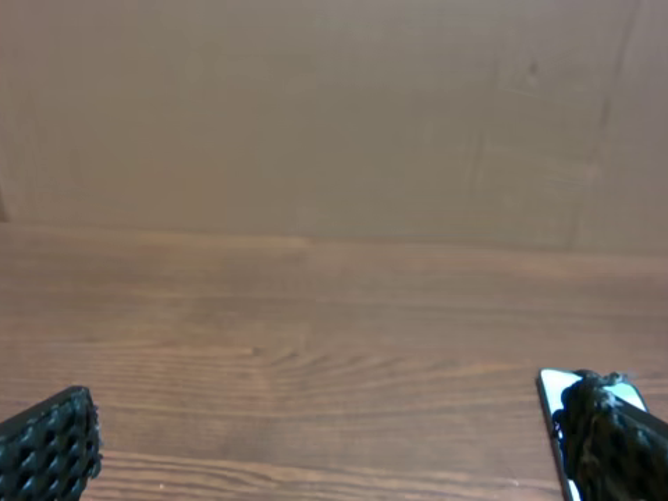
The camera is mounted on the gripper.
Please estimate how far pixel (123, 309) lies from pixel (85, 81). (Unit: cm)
Around 31.4 cm
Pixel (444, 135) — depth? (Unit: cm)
Around 58.5 cm
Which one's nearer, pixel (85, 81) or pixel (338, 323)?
Pixel (338, 323)
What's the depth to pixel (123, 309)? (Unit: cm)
Around 46.3 cm
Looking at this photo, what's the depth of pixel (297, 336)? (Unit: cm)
Around 43.8 cm
